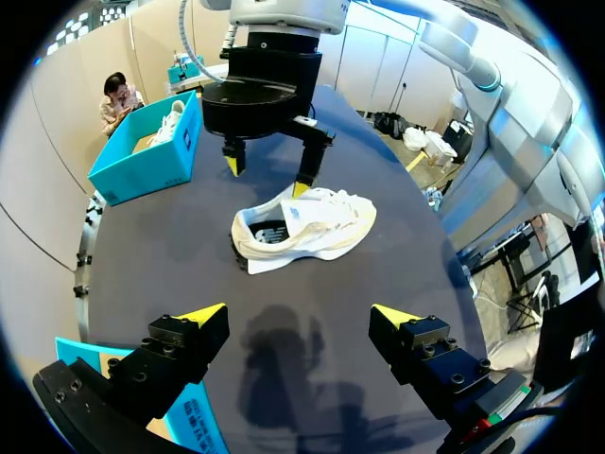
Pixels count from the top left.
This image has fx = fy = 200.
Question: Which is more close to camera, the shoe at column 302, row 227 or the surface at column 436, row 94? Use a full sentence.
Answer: Comparing how far the shoe at column 302, row 227 and the surface at column 436, row 94 are from the camera, the nearer is the shoe at column 302, row 227.

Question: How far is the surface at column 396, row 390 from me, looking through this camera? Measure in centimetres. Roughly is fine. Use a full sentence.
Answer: Along the camera's viewing axis, the surface at column 396, row 390 is 26 centimetres out.

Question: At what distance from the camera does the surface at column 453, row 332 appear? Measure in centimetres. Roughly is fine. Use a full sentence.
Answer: The surface at column 453, row 332 sits 31 centimetres from the camera.

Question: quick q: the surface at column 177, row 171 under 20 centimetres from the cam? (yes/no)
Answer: no

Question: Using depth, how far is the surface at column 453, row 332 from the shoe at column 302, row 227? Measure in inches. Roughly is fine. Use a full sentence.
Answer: The actual distance between the surface at column 453, row 332 and the shoe at column 302, row 227 is close to 17 inches.

